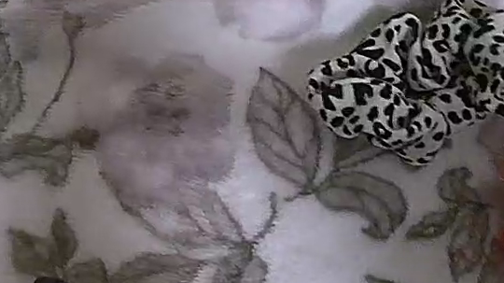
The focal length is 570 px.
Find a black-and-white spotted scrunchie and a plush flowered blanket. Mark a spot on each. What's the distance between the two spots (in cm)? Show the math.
Black-and-white spotted scrunchie: at (413, 81), depth ≈ 21.5 cm
Plush flowered blanket: at (20, 27), depth ≈ 22.8 cm
Gap across the image ≈ 17.1 cm
Depth gap = 22.8 − 21.5 = 1.3 cm
Straight-line distance = √(gap across the image² + depth gap²) = √(17.1² + 1.3²) = 17.1 cm
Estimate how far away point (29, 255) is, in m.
0.20
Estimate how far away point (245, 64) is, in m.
0.23
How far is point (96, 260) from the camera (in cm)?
20.0
